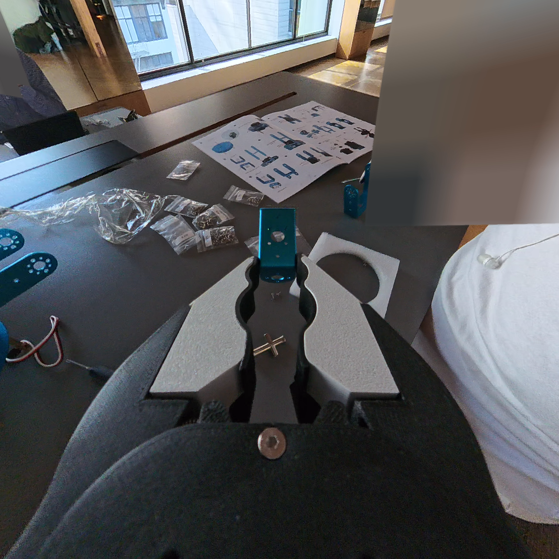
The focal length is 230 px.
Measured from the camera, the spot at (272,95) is 71.5 centimetres away.
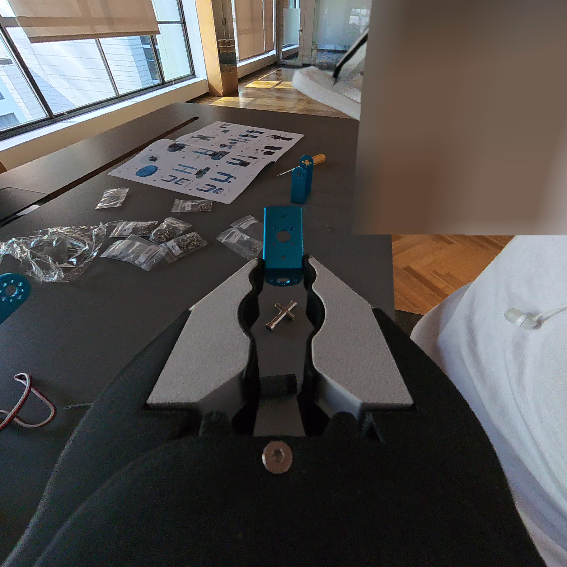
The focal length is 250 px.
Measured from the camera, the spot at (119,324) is 27.1 centimetres away.
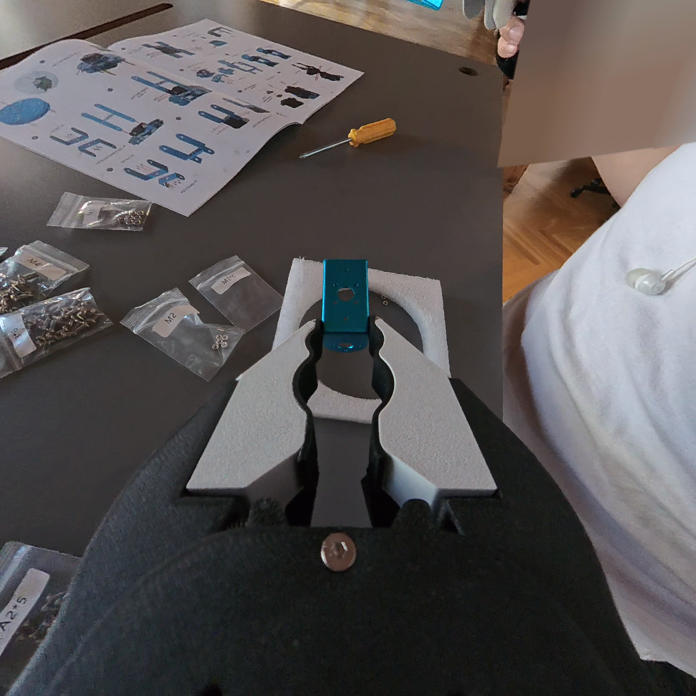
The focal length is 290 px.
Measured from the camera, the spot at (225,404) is 8.5 centimetres away.
